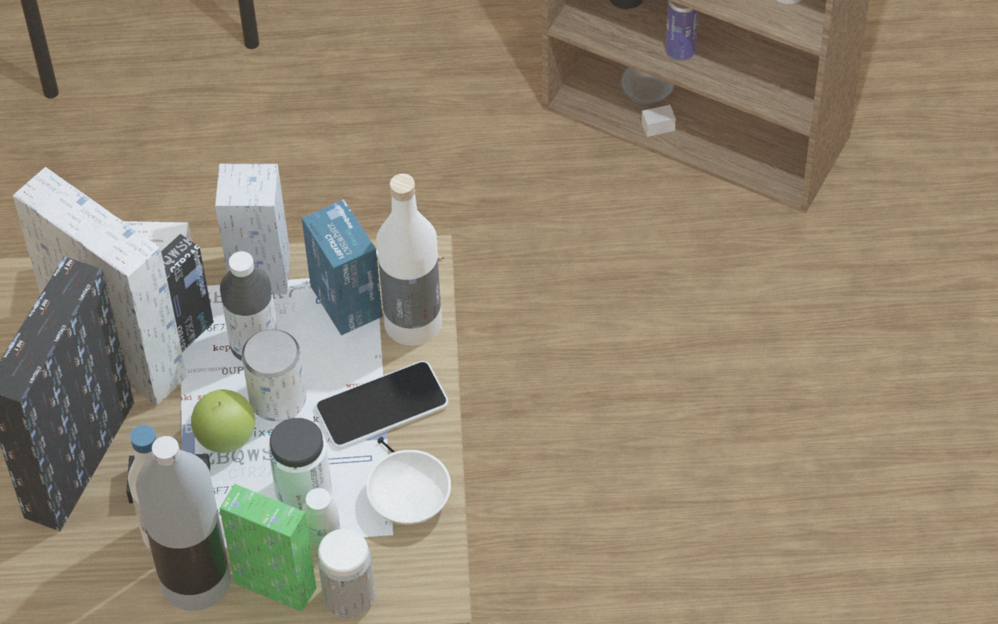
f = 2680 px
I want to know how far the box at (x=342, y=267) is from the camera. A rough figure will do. 3.4 meters
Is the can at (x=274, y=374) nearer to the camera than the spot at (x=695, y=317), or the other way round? the can at (x=274, y=374)
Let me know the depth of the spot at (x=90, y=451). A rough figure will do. 3.4 meters
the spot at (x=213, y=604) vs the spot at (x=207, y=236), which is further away the spot at (x=207, y=236)
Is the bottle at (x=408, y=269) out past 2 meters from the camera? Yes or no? yes
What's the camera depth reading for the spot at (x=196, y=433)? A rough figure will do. 3.4 meters
